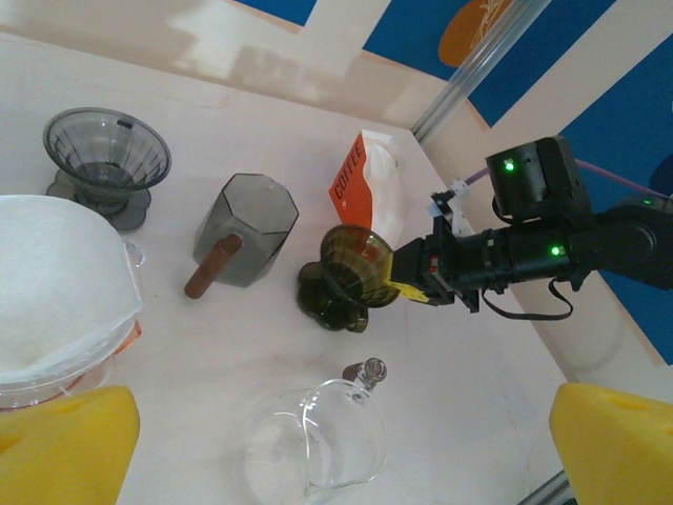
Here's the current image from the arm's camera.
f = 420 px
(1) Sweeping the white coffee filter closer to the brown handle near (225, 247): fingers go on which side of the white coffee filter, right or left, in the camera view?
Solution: left
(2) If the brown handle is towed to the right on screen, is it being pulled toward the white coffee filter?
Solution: no
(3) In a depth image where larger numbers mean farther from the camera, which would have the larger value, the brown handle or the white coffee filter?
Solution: the brown handle
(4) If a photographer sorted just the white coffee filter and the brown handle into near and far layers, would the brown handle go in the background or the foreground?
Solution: the background
